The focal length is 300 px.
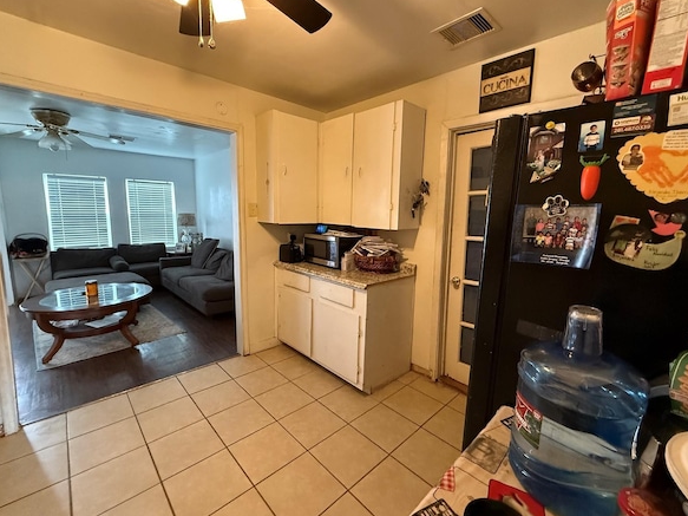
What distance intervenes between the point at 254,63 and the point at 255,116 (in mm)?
580

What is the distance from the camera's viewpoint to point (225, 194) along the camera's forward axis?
17.2 ft

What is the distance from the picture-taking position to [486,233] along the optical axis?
1.03 meters

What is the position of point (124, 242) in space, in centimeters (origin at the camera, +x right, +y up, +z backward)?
(-400, 29, -547)

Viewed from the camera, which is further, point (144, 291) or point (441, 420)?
point (144, 291)

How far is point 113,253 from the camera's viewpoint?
5108 mm

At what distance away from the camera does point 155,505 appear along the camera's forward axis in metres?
1.45

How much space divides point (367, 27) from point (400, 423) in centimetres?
247

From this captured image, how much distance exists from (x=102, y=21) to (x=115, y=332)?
9.97ft

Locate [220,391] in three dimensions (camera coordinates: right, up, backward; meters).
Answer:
(-0.96, -1.03, -2.35)

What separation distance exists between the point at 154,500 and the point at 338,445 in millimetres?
958

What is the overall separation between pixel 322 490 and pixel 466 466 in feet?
3.64

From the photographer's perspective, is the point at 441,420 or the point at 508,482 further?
the point at 441,420

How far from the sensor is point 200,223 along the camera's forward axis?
6.22 meters

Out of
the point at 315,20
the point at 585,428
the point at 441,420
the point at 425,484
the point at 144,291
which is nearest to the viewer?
the point at 585,428

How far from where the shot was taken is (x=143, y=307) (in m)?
4.19

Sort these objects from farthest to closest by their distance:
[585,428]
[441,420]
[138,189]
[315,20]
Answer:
[138,189] → [441,420] → [315,20] → [585,428]

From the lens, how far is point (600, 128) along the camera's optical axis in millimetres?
790

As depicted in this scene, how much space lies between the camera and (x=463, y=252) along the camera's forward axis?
2350mm

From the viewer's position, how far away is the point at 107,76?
199 cm

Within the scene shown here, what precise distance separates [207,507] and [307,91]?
293 cm

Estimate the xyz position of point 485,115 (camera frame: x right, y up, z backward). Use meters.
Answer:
(0.98, 0.99, -2.06)

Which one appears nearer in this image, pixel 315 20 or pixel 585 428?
pixel 585 428
